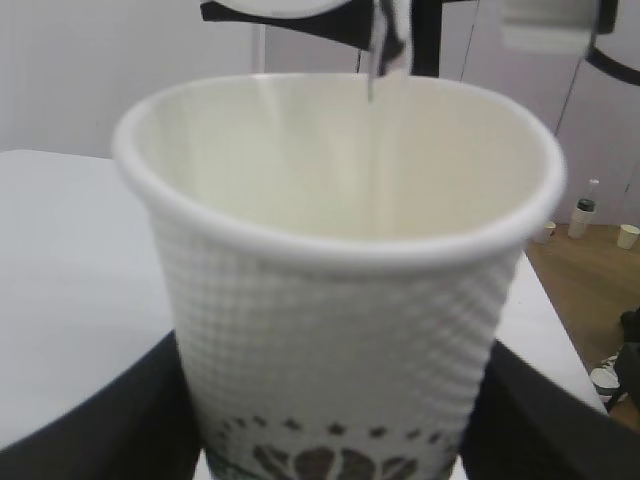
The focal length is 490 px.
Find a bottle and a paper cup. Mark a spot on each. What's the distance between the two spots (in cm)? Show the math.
Bottle: at (585, 207), depth ≈ 178.9 cm
Paper cup: at (630, 232), depth ≈ 181.6 cm
Difference across the image ≈ 20.0 cm
Depth difference = 181.6 - 178.9 = 2.7 cm
Straight-line distance = √(difference across the image² + depth difference²) = √(20.0² + 2.7²) = 20.2 cm
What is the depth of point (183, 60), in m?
0.850
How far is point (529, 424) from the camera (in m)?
0.071
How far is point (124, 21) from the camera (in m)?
0.723
